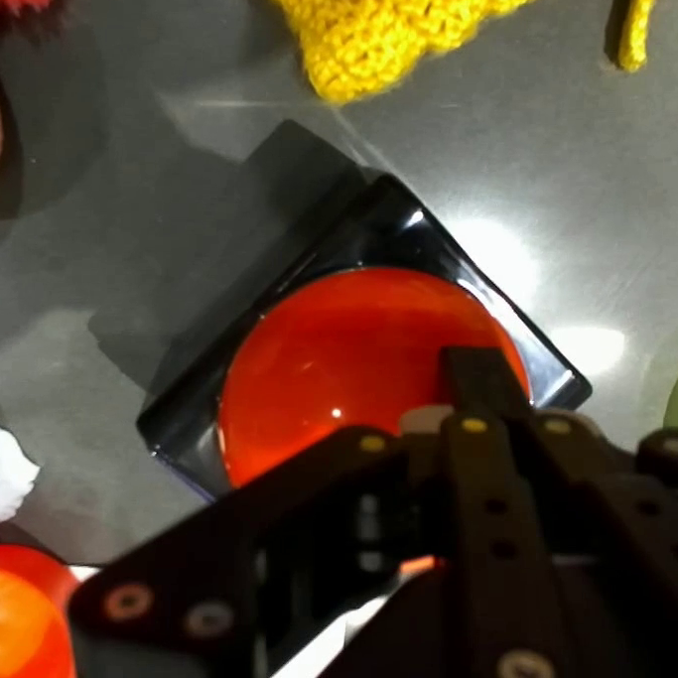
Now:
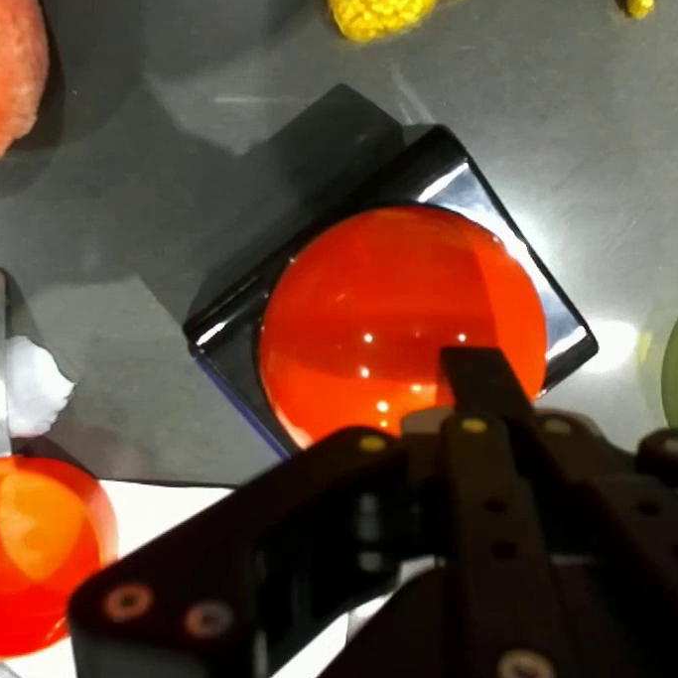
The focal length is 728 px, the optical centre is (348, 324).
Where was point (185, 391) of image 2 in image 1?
[159, 470]
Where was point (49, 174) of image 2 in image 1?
[8, 248]
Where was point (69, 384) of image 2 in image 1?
[35, 468]
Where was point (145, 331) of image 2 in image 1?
[115, 408]
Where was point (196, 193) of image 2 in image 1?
[166, 263]
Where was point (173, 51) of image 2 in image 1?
[138, 116]
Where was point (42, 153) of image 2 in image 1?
[0, 225]
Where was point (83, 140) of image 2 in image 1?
[44, 212]
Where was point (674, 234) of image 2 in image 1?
[672, 293]
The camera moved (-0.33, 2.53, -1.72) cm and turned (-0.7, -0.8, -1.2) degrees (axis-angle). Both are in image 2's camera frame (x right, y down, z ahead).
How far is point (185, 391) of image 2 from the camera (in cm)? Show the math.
Same point in image 1: (159, 470)
Lens distortion: small
With the camera's turn undone = (159, 470) rotated by (0.7, 0.8, 1.2) degrees = (167, 456)
Shift in y = 456 − 391 = 65 px
Pixels from centre = 456 − 324 = 132 px
Depth = (focal length × move down − pixels from centre × move ahead) / shift = (728 × 2.53 − 132 × (-1.72)) / 65 = (1841.84 − (-227.04)) / 65 = 2068.88 / 65 = 31.8 cm
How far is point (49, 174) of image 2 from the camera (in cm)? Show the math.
Same point in image 1: (8, 248)
Lens distortion: small
With the camera's turn undone = (8, 248) rotated by (0.7, 0.8, 1.2) degrees = (22, 233)
Shift in y = 233 − 174 = 59 px
Pixels from centre = 233 − 324 = -91 px
Depth = (focal length × move down − pixels from centre × move ahead) / shift = (728 × 2.53 − (-91) × (-1.72)) / 59 = (1841.84 − 156.52) / 59 = 1685.32 / 59 = 28.6 cm
